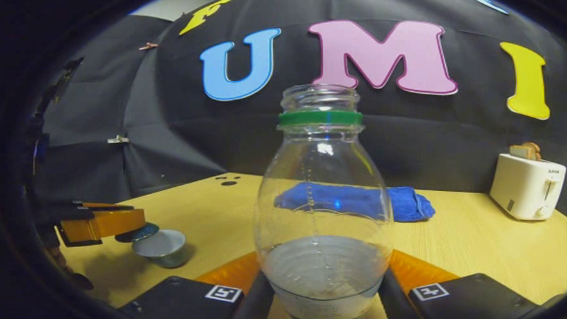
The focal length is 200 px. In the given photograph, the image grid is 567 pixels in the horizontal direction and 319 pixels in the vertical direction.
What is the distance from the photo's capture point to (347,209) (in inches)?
2.80

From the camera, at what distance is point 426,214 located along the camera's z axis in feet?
0.968

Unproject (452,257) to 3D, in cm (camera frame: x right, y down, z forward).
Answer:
(24.0, 15.6, 16.1)

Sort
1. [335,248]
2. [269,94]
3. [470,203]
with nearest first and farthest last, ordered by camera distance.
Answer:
1. [335,248]
2. [470,203]
3. [269,94]

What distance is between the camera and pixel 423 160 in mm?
440

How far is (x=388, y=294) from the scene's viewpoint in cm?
6.5

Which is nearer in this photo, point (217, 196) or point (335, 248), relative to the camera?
point (335, 248)

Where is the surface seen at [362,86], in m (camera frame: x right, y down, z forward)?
(0.194, -0.227, 0.446)

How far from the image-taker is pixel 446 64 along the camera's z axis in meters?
0.294

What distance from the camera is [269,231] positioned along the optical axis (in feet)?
0.265

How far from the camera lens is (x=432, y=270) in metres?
0.067

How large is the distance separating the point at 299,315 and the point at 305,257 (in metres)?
0.058

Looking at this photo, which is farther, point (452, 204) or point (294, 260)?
point (452, 204)

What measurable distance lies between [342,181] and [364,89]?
47.3 centimetres

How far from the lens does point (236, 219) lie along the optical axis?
37.0cm

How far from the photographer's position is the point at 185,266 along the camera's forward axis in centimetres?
21.3

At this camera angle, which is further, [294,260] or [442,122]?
[442,122]

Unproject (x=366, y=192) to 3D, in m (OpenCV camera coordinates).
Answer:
(0.034, 0.015, 0.073)

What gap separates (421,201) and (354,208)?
398 millimetres

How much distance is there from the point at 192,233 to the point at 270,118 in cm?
43.5

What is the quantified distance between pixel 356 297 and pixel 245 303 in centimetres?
5.6

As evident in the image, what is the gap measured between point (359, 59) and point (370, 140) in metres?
0.265

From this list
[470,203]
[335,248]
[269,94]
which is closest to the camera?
[335,248]
